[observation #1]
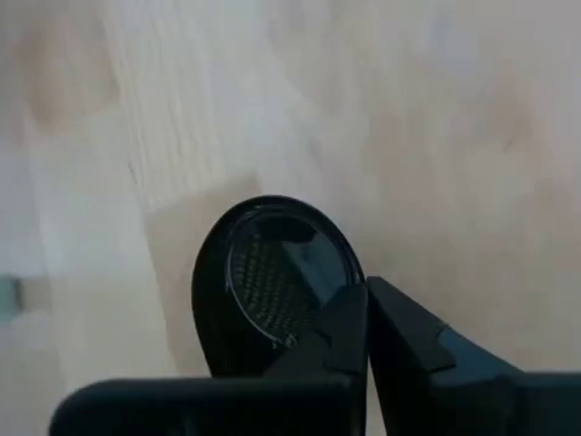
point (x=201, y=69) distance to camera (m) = 0.162
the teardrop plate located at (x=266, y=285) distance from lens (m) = 0.116
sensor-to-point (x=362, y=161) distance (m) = 0.137
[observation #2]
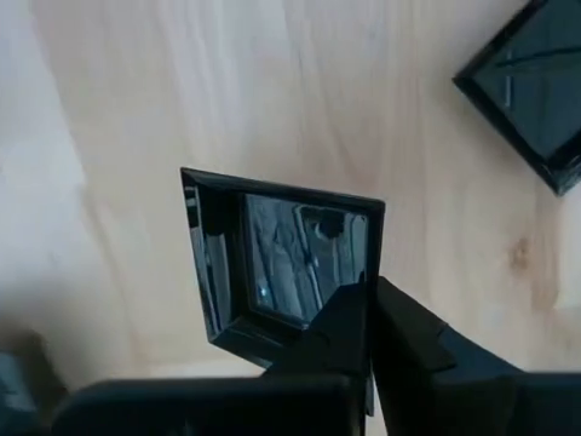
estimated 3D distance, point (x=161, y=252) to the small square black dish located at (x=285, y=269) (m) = 0.076
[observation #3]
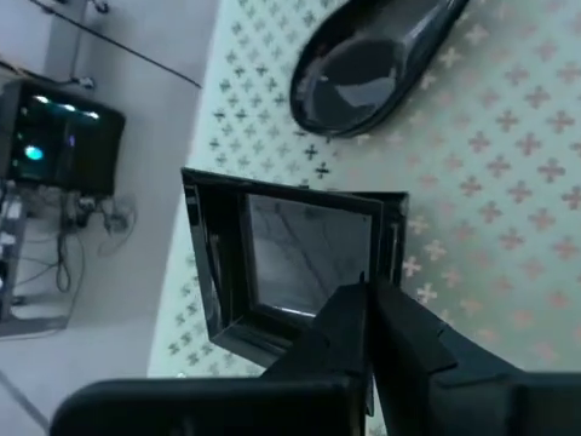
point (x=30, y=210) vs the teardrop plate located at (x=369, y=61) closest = teardrop plate located at (x=369, y=61)
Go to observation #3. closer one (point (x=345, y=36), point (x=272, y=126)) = point (x=345, y=36)
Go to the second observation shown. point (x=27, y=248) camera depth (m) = 0.186
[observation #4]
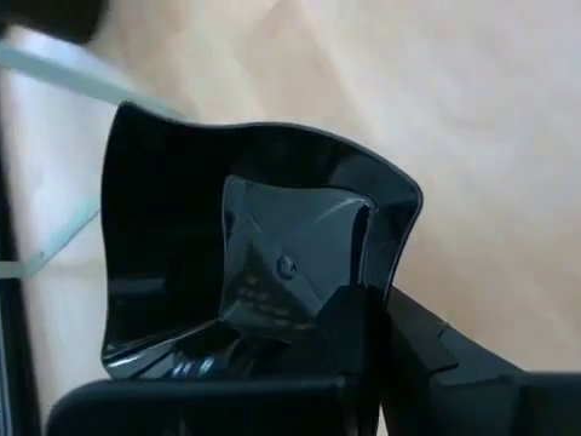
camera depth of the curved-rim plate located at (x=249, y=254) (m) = 0.148
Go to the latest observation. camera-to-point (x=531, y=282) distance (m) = 0.138
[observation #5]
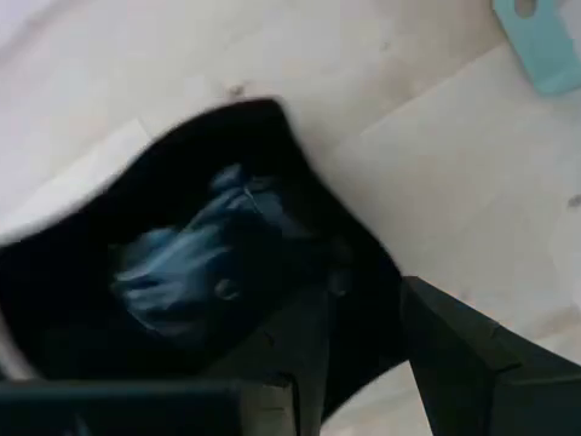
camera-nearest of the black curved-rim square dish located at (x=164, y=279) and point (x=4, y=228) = black curved-rim square dish located at (x=164, y=279)
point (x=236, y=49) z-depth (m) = 0.131
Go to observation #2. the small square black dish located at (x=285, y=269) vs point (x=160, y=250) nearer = small square black dish located at (x=285, y=269)
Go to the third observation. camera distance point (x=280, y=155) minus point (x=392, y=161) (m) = 0.036
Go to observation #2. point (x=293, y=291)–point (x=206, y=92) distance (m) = 0.086
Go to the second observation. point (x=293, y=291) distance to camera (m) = 0.132
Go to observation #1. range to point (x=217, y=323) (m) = 0.119
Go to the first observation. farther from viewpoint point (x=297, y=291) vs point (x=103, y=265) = point (x=103, y=265)
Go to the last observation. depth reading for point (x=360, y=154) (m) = 0.129
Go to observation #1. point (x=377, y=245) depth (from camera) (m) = 0.130
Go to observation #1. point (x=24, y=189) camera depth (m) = 0.178
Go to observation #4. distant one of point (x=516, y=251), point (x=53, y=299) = point (x=53, y=299)
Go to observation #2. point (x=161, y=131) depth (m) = 0.164
